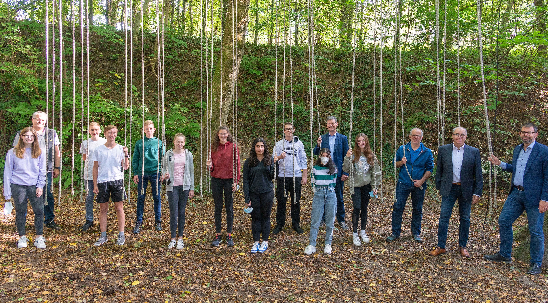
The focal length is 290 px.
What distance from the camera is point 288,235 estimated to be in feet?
13.0

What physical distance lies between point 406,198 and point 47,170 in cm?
467

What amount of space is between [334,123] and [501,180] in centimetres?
529

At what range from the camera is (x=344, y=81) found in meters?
9.76

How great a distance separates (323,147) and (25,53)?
8281 millimetres

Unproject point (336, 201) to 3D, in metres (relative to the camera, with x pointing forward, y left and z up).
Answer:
(3.48, -0.75, -0.60)

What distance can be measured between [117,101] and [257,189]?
6.73m

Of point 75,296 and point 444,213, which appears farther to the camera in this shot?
point 444,213

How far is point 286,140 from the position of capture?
13.3 ft

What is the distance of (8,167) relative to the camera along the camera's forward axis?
3.27 metres

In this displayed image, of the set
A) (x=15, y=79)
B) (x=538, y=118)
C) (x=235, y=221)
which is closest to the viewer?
(x=235, y=221)

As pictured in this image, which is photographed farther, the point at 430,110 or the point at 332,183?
the point at 430,110

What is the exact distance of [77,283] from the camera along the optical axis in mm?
2686

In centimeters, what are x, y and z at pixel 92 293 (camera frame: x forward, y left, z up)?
(254, 159, -125)

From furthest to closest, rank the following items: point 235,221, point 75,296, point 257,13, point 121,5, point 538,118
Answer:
point 121,5 → point 257,13 → point 538,118 → point 235,221 → point 75,296

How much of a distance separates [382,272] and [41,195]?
158 inches

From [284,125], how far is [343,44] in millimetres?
7459

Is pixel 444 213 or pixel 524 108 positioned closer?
pixel 444 213

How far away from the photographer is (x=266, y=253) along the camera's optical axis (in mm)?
3414

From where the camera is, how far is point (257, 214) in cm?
344

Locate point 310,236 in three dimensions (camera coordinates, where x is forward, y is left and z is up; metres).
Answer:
(3.46, -0.44, -1.02)

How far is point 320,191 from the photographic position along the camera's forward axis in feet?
11.4

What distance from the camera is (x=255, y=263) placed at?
3199mm
